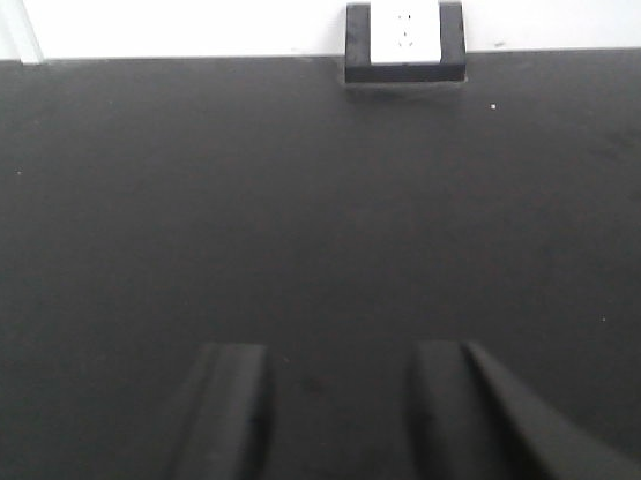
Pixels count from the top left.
Query: Is the spot at (353, 472) at less than 80 cm from the camera? (yes/no)
Result: Yes.
Query: How far would I have to move to get from the spot at (611, 280) to the spot at (448, 232) in a straight line? [centimetres]
Result: Around 12.9 cm.
Query: Tell me if the spot at (448, 232) is nearer to the camera than 20 cm. (yes/no)
Result: No.
Query: What's the depth of the spot at (178, 451) in this frame? [centimetres]
Result: Around 8.2 cm.
Query: How far is the spot at (611, 280) from where the picture was taken? [centimetres]
Result: Around 43.3 cm.
